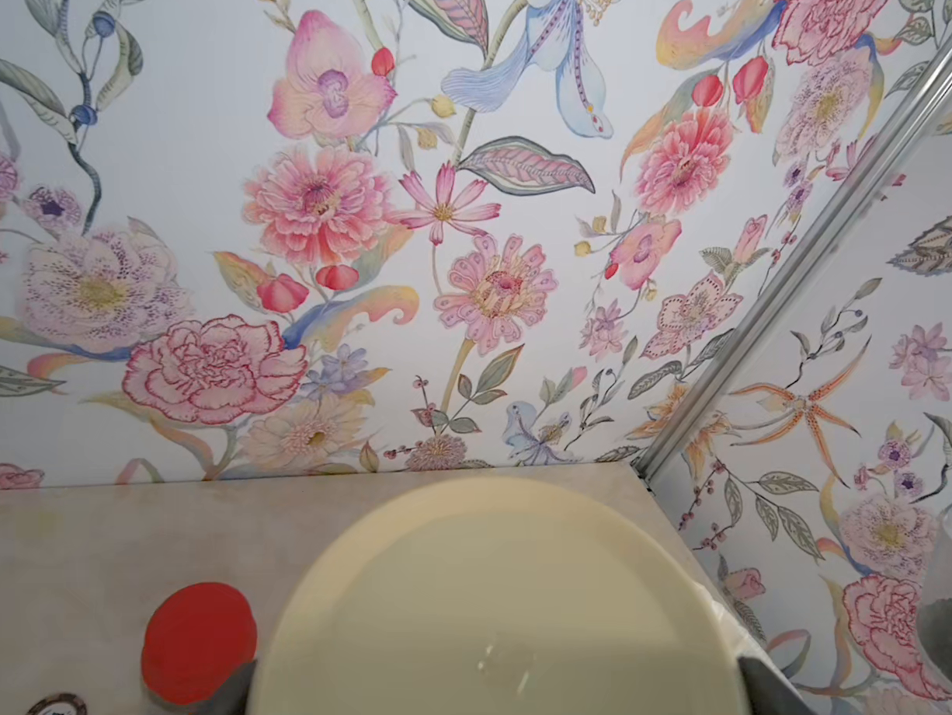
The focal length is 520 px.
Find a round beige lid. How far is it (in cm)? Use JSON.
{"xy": [509, 580], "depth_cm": 9.7}
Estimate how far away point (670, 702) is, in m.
0.086
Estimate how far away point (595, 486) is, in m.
0.890
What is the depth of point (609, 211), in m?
0.599
